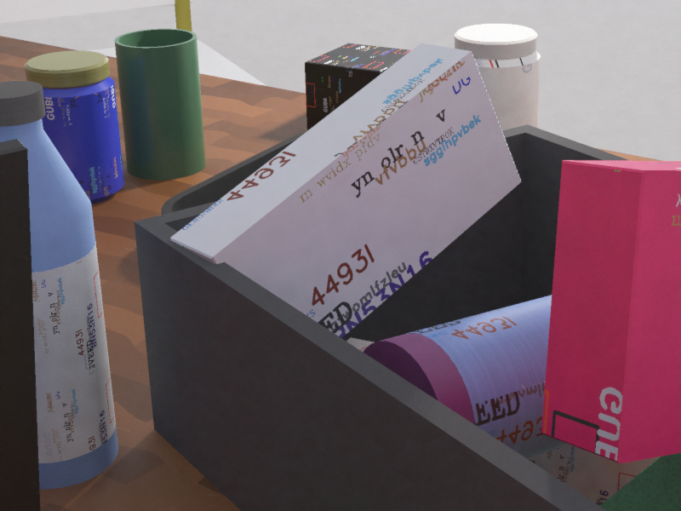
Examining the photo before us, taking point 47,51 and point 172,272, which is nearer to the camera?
point 172,272

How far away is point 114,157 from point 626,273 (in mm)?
649

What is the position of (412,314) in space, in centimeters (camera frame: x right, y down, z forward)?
(4.2, 3.5, 75.2)

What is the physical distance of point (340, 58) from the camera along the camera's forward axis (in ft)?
3.79

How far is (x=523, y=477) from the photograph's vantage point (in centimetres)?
41.9

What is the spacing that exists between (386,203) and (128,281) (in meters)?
0.29

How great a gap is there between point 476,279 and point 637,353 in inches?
13.66

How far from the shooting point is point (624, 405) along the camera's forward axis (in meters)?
0.43

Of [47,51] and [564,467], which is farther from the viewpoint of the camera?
[47,51]

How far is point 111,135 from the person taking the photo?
999 mm

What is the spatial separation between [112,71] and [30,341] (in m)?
0.92

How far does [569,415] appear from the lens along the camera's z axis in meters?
0.45

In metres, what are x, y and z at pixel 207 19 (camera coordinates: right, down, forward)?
(-0.480, -0.851, 4.610)

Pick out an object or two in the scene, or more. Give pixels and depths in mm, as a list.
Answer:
- jar (82, 117): 975 mm
- mug (161, 103): 1032 mm

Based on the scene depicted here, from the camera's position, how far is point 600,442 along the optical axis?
0.44 metres

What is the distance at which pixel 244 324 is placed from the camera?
562 mm

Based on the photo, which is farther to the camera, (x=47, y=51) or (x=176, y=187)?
(x=47, y=51)

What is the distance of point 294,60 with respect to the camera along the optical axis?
4.04 metres
